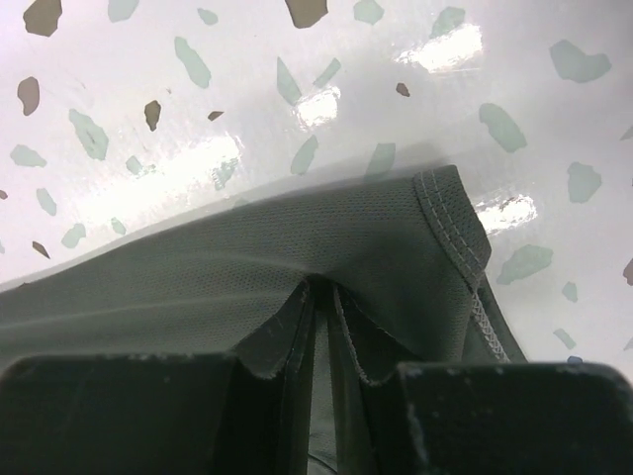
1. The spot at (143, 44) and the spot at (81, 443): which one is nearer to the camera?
The spot at (81, 443) is in front.
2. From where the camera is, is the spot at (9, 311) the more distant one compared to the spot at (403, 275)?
yes
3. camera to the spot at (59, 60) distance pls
Maybe 136 millimeters.
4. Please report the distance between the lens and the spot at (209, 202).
The camera is 147 millimeters from the spot at (209, 202).
